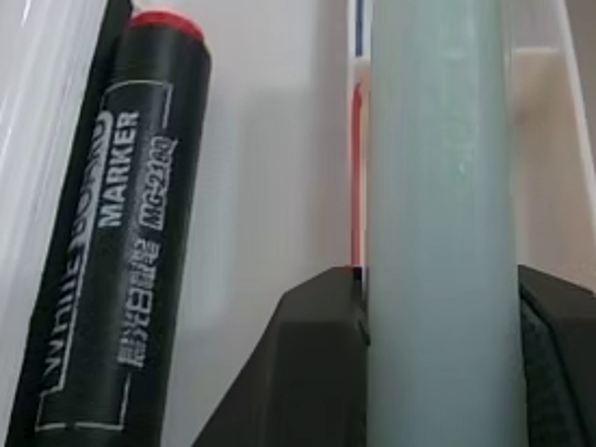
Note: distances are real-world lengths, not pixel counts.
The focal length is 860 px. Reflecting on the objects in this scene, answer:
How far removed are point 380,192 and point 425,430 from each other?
0.090 ft

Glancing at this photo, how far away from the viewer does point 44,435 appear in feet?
0.380

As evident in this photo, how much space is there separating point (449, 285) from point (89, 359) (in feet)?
0.198

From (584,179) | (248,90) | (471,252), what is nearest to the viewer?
(471,252)

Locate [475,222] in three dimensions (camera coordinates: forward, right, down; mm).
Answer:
(85, 18, 0)

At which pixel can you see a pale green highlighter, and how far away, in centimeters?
(438, 209), 8.6 centimeters

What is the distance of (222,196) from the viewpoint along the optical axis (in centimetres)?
15.2

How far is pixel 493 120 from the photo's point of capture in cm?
9.4

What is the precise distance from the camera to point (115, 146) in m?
0.140

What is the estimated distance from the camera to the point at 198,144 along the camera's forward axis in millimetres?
149

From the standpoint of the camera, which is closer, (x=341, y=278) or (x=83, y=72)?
(x=341, y=278)

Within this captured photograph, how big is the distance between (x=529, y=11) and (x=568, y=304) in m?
0.101

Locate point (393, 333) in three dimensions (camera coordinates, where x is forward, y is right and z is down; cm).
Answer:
(8.0, 0.9, 1.0)

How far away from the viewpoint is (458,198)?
0.086 meters

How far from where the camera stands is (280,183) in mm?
152

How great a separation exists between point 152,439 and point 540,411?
0.212 ft

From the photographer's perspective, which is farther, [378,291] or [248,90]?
[248,90]

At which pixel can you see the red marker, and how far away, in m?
(122, 339), 0.124 m

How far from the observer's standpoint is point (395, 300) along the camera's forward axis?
82mm
